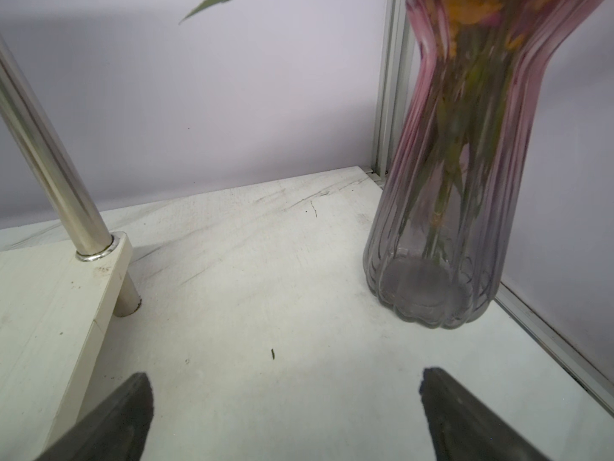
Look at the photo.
Point <290, 229> to point <86, 249>, how far?
(a) 95mm (b) 202mm (c) 431mm (d) 919mm
(b) 202mm

Depth comparison between point <598, 367> and point <290, 229>: which is farther?
(a) point <290, 229> (b) point <598, 367>
(a) point <290, 229>

Relative to the camera, is point <354, 418> nearer than point <356, 124>?
(a) No (b) Yes
(b) Yes

Estimate depth: point <86, 249>.
(a) 205mm (b) 134mm
(a) 205mm

How far does the camera sit from point <383, 199>?
(a) 444mm (b) 237mm
(b) 237mm

is point <262, 108> closer than 800mm to the camera
(a) No (b) Yes
(b) Yes

Give me the direct distance from point <356, 124> to point <262, 108>.
(a) 306mm (b) 152mm
(b) 152mm

